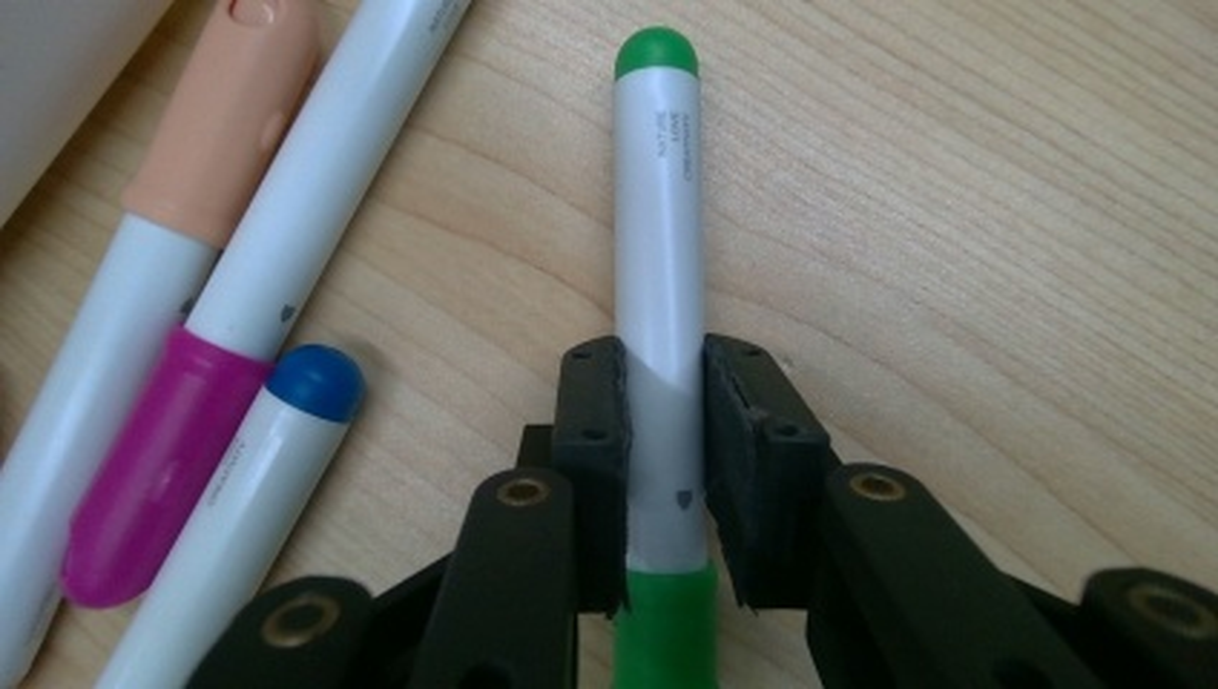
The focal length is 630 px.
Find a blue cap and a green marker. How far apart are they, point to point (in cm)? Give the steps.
Blue cap: at (314, 380), depth ≈ 10.0 cm
Green marker: at (665, 624), depth ≈ 8.1 cm
Offset across the image ≈ 6.3 cm
Depth offset = 10.0 - 8.1 = 1.9 cm
Straight-line distance = √(offset across the image² + depth offset²) = √(6.3² + 1.9²) = 6.6 cm
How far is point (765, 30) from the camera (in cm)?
11.5
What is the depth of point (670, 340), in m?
0.08
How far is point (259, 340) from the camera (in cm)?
10.1
